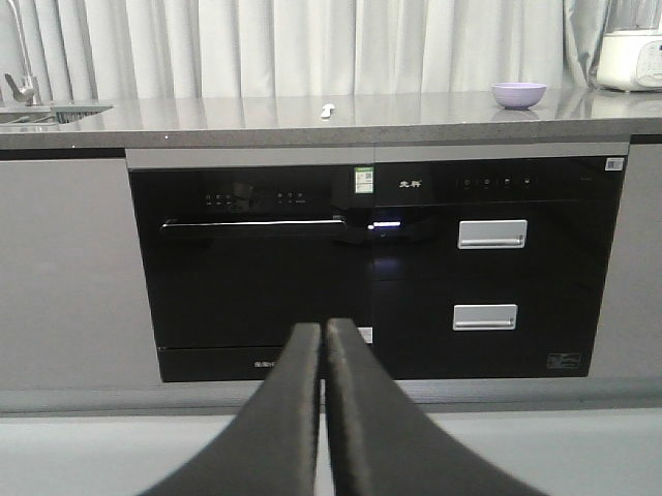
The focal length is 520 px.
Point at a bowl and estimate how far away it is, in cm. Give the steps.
Location: (513, 95)
Endpoints: (519, 83), (519, 109)
Size in the image = 109 - 83 = 26 px
Physical size ~ 6.2 cm
Distance from the camera = focal length * physical size / size in the image = 520 * 6.2 / 26 = 124.0 cm
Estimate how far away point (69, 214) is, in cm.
126.0
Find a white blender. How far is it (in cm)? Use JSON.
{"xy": [631, 54], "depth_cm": 153.1}
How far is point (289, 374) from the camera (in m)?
0.092
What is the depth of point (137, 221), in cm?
127.0
